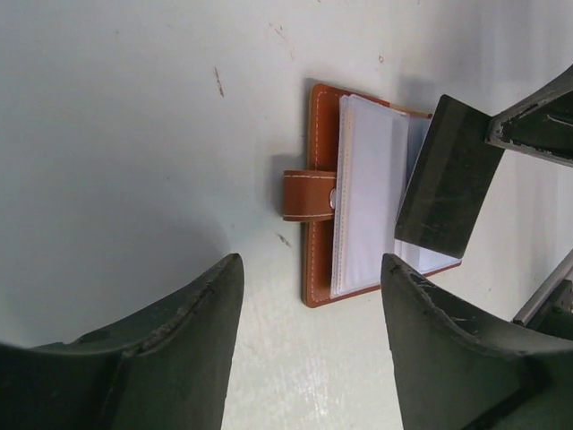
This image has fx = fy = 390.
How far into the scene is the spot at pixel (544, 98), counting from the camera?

The spot at pixel (544, 98) is at a depth of 20.7 centimeters.

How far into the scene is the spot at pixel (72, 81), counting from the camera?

The spot at pixel (72, 81) is at a depth of 11.7 centimeters.

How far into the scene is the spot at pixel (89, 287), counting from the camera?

The spot at pixel (89, 287) is at a depth of 12.4 centimeters.

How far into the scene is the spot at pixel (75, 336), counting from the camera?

The spot at pixel (75, 336) is at a depth of 12.2 centimeters.

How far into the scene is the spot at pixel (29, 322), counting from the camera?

The spot at pixel (29, 322) is at a depth of 11.5 centimeters.

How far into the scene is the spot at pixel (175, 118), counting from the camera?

The spot at pixel (175, 118) is at a depth of 13.8 centimeters.

